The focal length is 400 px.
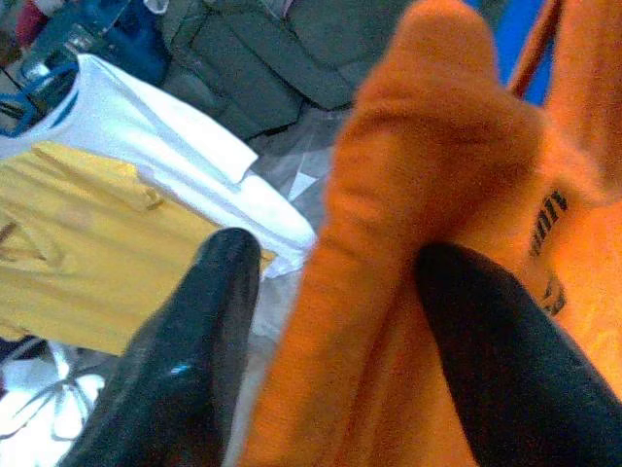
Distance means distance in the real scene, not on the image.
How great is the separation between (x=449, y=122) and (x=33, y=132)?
3.199 feet

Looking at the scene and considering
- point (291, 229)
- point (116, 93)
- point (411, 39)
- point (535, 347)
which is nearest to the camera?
point (535, 347)

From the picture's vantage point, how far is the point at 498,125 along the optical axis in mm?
89

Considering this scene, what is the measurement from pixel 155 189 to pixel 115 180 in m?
0.08

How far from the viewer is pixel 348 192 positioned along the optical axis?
8.2cm

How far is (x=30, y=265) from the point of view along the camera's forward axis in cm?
76.8

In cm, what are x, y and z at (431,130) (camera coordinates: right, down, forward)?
(2.5, -2.1, 8.3)

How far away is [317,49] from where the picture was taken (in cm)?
100.7

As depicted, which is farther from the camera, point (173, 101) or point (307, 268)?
point (173, 101)

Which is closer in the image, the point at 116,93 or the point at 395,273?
the point at 395,273

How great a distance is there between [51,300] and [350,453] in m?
0.93

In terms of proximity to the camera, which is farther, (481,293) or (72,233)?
(72,233)

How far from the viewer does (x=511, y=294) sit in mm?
71

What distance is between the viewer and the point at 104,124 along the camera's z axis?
798 millimetres

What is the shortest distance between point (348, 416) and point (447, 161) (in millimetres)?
63

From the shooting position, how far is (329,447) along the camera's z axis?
0.08m

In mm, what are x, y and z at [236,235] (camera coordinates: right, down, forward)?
(-19, 1, 97)

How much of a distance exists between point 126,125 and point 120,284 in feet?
1.13

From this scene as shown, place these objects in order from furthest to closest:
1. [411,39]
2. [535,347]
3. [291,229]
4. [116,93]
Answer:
[291,229]
[116,93]
[411,39]
[535,347]

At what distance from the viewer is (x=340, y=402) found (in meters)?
0.08

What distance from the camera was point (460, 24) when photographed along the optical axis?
8.7cm

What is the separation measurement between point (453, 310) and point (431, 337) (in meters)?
0.02

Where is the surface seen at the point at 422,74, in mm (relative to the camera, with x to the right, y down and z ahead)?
(22, -33, 81)
